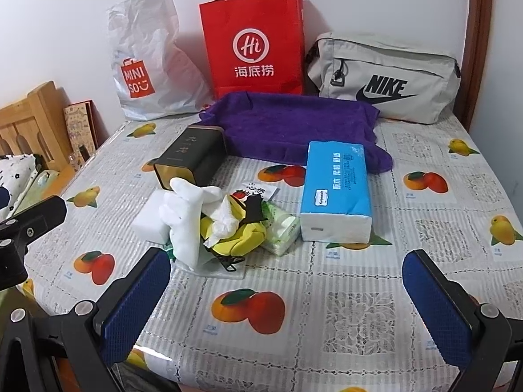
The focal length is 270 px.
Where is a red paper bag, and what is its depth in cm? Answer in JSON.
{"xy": [252, 34], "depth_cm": 56.5}
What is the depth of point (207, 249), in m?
0.304
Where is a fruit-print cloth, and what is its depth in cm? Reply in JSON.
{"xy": [351, 327], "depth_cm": 25.1}
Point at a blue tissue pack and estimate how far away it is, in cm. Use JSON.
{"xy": [336, 213], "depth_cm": 31.5}
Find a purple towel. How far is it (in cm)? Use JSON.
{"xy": [264, 127], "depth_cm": 57.8}
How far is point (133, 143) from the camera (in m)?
0.571
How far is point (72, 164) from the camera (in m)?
0.758
